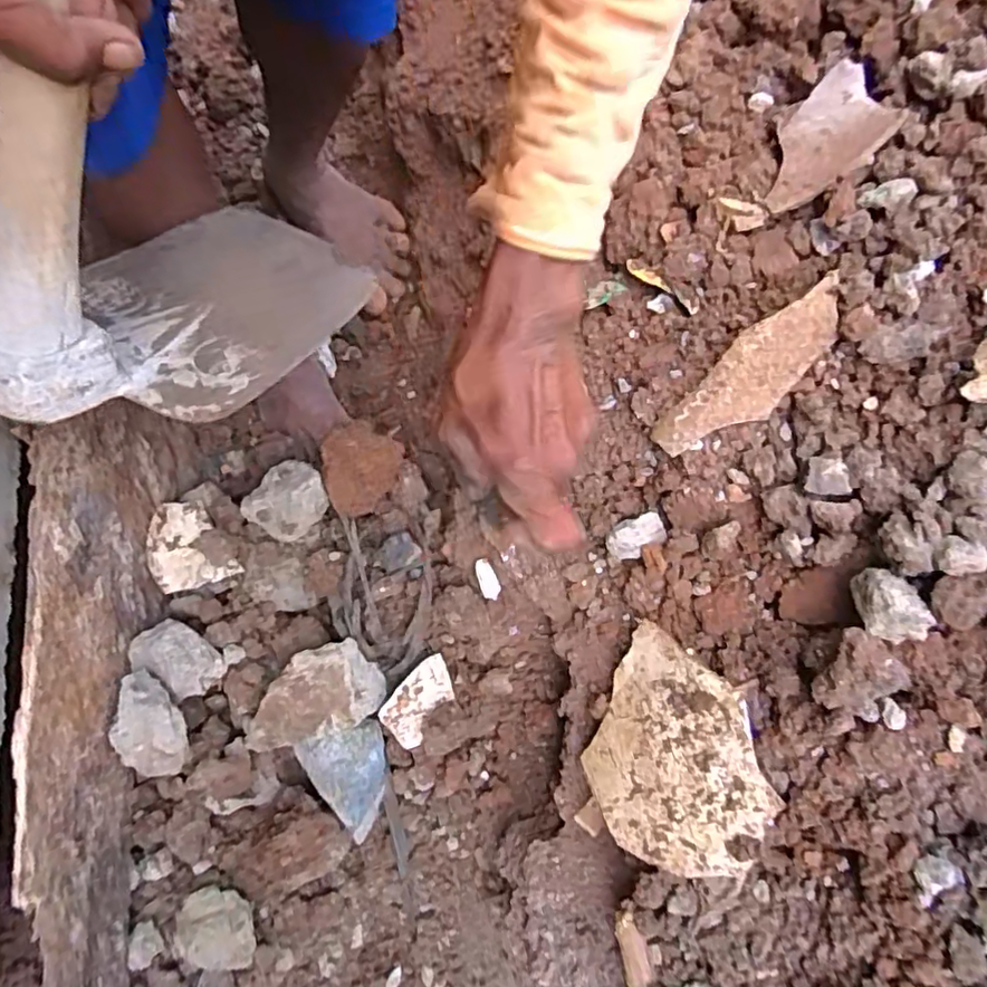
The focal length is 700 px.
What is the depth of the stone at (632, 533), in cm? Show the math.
Endpoints: (606, 548), (664, 526)
True size ≈ 4.2 cm
Apparent size = √((664 - 606)² + (548 - 526)²) = 62 px
Distance from the camera = focal length · true size / apparent size = 700 · 4.2 / 62 = 47.4 cm
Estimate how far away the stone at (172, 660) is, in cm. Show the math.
Endpoints: (139, 633), (214, 686)
True size ≈ 7.5 cm
Apparent size = √((214 - 139)² + (686 - 633)²) = 92 px
Distance from the camera = focal length · true size / apparent size = 700 · 7.5 / 92 = 57.1 cm
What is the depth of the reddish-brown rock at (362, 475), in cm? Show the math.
Endpoints: (360, 420), (360, 517)
True size ≈ 8.4 cm
Apparent size = 517 - 420 = 97 px
Distance from the camera = focal length · true size / apparent size = 700 · 8.4 / 97 = 60.6 cm
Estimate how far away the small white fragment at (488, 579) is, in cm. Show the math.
Endpoints: (479, 559), (495, 601)
True size ≈ 3.7 cm
Apparent size = √((495 - 479)² + (601 - 559)²) = 45 px
Distance from the camera = focal length · true size / apparent size = 700 · 3.7 / 45 = 57.6 cm
